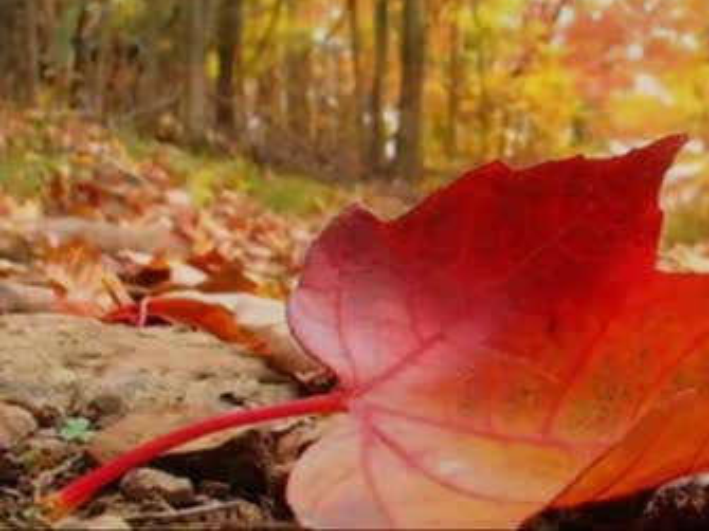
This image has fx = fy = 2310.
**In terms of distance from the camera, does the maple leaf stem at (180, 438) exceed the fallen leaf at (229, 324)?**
No.

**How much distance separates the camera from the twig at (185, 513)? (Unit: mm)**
371 mm.

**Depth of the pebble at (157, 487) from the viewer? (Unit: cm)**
38.8 cm.

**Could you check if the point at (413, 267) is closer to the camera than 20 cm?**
No.

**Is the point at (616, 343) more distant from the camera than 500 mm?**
No.

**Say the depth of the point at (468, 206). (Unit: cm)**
37.1 cm.

